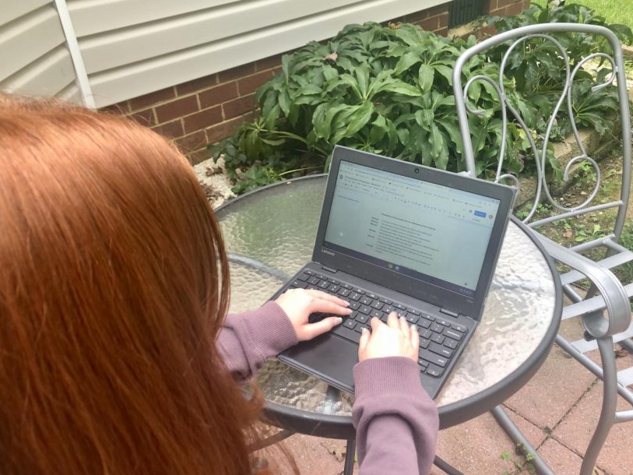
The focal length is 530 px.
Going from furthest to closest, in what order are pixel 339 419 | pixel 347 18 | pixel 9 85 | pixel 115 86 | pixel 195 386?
pixel 347 18 > pixel 115 86 > pixel 9 85 > pixel 339 419 > pixel 195 386

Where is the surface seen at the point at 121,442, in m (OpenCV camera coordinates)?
(-0.21, 0.23, 0.58)

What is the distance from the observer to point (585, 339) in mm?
1283

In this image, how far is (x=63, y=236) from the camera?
504mm

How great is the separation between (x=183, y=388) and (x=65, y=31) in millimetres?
2182

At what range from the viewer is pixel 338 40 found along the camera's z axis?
3.12 m

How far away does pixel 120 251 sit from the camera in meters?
0.54

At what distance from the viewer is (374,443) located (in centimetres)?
79

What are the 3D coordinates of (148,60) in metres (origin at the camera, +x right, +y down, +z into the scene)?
(-0.83, -0.87, 2.62)

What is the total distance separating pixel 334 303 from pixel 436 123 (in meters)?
1.71

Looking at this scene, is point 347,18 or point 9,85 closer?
point 9,85

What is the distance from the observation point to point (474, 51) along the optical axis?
1591 millimetres

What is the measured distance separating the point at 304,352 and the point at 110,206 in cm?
56

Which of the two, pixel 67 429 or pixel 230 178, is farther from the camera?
pixel 230 178

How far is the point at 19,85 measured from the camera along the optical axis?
6.90 feet

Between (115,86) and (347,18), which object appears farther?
(347,18)

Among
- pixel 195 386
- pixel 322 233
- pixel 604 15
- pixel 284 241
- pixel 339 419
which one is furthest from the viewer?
pixel 604 15

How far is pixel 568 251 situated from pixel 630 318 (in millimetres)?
226

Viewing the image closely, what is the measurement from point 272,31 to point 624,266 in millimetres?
2225

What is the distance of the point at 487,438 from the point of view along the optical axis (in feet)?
5.80

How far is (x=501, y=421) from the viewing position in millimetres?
1777

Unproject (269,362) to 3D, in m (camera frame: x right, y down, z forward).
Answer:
(-0.09, 0.25, 1.04)

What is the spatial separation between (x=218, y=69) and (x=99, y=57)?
2.11ft
